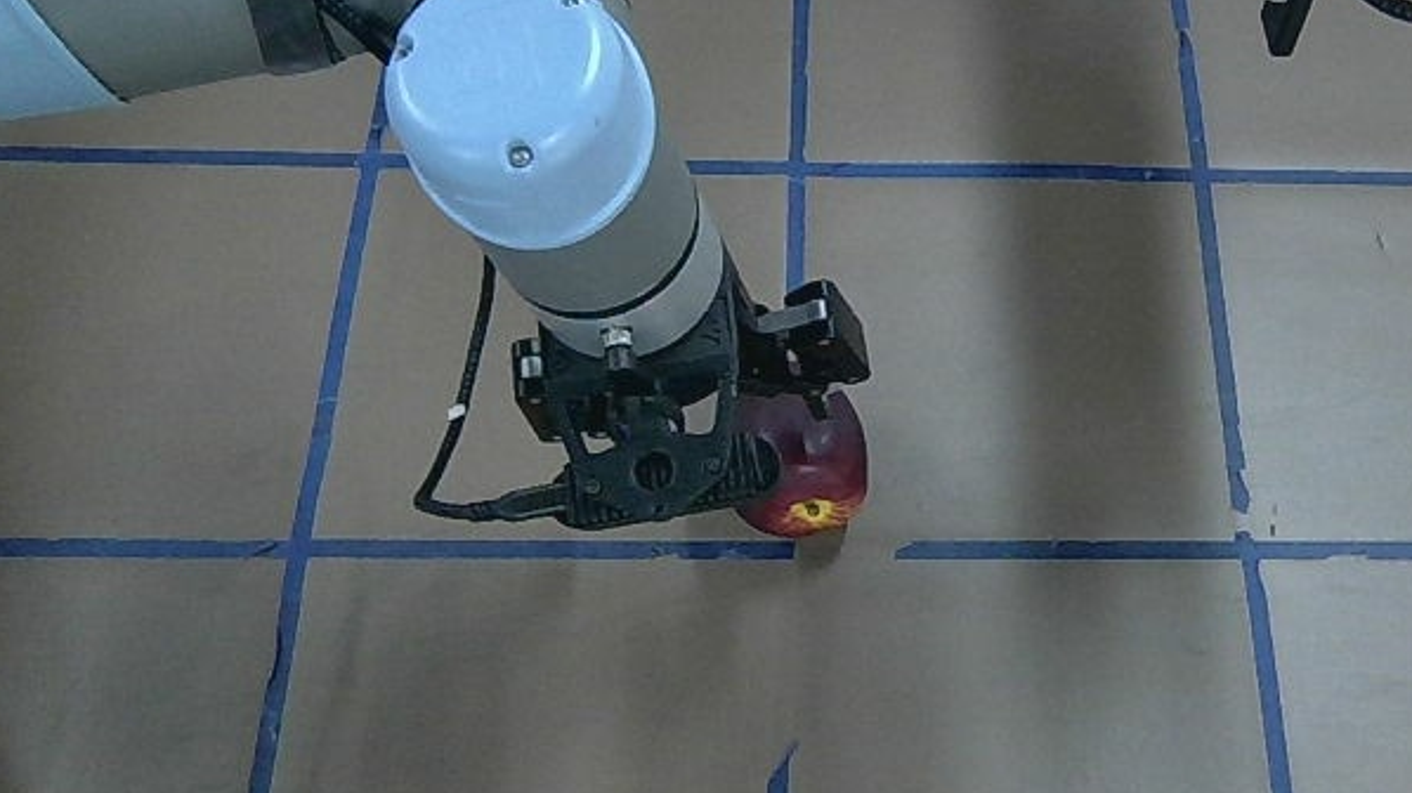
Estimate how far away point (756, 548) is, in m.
0.851
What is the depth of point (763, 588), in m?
0.841
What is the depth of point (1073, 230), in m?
0.958
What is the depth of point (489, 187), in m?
0.493
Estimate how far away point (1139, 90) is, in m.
1.012
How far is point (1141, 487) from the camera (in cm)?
87.6
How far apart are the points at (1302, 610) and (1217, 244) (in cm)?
22.4
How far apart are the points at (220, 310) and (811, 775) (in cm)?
41.6
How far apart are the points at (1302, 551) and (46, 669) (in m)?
0.634
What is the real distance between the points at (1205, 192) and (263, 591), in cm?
56.5
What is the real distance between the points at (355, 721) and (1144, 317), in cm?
46.5
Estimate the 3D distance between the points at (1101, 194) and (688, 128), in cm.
24.9
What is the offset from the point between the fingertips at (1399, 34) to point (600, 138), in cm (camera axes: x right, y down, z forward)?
-26.8, 4.7, -9.2
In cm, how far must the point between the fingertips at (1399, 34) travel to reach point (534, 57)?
30.3
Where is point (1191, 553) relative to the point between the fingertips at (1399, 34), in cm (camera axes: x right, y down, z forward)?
-3.0, 22.7, 27.2
